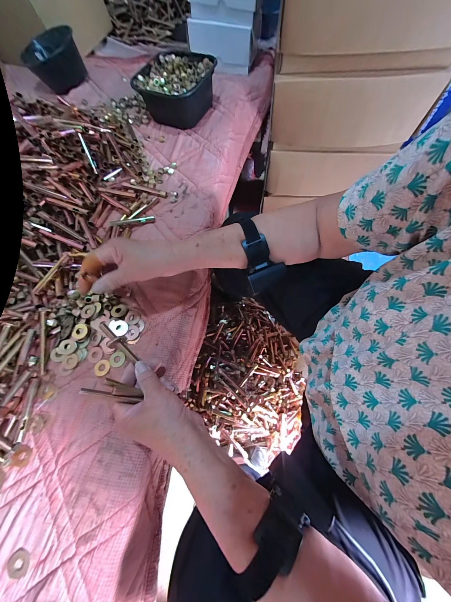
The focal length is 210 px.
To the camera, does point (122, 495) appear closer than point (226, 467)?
No

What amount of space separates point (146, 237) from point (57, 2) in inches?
30.24

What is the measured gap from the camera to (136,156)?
0.473m

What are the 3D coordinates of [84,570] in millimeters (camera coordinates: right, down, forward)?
(-160, 305, 242)

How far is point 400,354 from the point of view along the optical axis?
0.219 metres

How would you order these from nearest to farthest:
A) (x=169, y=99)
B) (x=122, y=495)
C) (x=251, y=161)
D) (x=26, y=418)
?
(x=122, y=495) < (x=26, y=418) < (x=169, y=99) < (x=251, y=161)

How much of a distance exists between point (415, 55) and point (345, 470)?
0.810 metres

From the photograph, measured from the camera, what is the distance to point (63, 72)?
22.18 inches

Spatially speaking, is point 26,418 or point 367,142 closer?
point 26,418

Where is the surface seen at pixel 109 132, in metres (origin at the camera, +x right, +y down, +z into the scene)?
(-0.267, -0.388, 0.492)

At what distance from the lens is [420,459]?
0.618 ft

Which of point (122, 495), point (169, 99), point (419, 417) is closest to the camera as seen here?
point (419, 417)

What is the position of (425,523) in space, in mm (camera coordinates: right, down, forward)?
(164, 182, 176)

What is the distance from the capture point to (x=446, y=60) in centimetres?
45.3

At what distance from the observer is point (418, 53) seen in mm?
452

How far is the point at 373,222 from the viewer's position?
250 mm

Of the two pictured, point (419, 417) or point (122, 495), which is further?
point (122, 495)

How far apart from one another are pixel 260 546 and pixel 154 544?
0.699 ft

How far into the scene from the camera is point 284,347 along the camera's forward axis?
76.3cm

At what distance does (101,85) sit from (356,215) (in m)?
0.807

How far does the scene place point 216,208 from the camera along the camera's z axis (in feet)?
1.528

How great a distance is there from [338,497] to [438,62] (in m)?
0.847

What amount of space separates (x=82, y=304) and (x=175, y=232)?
0.682 feet
